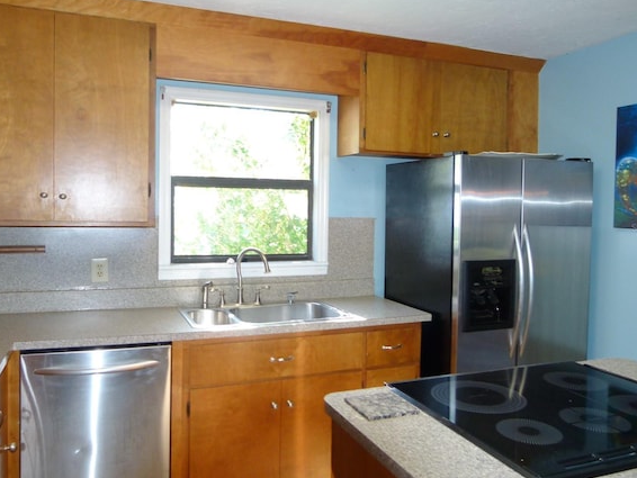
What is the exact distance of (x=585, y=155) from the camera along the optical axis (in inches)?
115

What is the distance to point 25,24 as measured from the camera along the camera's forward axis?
2.13 m

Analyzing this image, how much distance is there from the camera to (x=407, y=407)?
1.24m

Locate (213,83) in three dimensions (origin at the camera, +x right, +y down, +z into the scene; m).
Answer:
(-0.55, -0.81, 2.68)

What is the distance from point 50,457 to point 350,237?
183cm

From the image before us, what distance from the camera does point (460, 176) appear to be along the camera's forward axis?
2451mm

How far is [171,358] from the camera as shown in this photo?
2.14 metres

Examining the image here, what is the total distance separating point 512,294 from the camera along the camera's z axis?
8.50ft

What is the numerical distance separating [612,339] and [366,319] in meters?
1.41

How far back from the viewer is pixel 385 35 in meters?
2.70

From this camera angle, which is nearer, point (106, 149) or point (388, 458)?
point (388, 458)

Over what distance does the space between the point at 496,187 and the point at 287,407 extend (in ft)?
4.71

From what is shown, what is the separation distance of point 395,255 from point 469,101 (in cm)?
99

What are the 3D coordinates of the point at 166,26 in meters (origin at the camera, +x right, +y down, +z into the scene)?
(-0.70, -0.98, 2.36)

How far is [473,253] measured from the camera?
249 centimetres

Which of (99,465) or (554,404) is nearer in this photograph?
(554,404)

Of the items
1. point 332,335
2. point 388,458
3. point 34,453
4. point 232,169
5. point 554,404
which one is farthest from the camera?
point 232,169

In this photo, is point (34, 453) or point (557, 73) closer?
point (34, 453)

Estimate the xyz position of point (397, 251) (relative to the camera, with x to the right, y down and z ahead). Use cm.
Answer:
(46, 7, 298)

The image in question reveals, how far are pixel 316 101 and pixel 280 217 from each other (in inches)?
27.4

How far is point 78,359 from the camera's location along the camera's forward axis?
6.56ft

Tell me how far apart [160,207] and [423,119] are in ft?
4.92

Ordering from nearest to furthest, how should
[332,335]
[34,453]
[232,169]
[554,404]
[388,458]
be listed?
[388,458], [554,404], [34,453], [332,335], [232,169]
